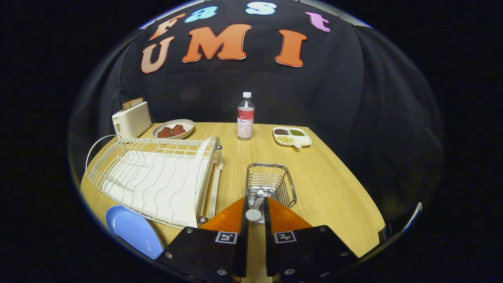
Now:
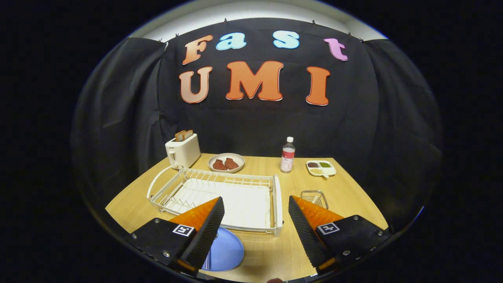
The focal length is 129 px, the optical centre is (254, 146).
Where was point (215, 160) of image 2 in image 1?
[162, 128]
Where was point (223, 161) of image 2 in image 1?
[171, 128]
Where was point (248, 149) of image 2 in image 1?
[205, 114]
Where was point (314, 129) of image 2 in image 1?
[284, 93]
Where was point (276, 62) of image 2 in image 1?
[243, 25]
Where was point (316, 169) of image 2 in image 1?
[284, 137]
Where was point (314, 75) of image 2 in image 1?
[287, 37]
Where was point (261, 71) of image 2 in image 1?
[224, 33]
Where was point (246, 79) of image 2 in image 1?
[206, 41]
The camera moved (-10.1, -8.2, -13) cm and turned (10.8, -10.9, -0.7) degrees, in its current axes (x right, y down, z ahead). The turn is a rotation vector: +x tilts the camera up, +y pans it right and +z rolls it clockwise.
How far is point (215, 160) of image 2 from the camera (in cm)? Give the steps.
In image 1: (162, 128)
Lens distortion: too large to triangulate
Depth by eye ≈ 68.8 cm
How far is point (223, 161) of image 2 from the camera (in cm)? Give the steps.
In image 1: (171, 128)
Lens distortion: too large to triangulate
Depth by eye ≈ 69.8 cm
